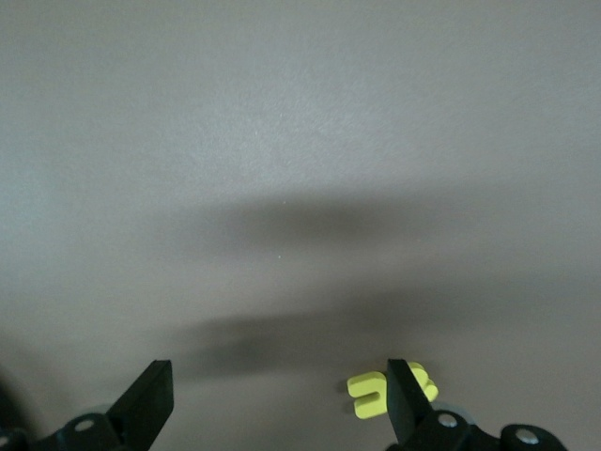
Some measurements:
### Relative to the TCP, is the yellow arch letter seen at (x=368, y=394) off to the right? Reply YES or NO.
YES

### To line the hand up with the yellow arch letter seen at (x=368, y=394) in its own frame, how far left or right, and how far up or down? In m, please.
You'd move 0.049 meters right and 0.041 meters down.

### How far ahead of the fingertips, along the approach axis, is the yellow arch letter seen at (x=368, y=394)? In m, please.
Looks like 0.049 meters.

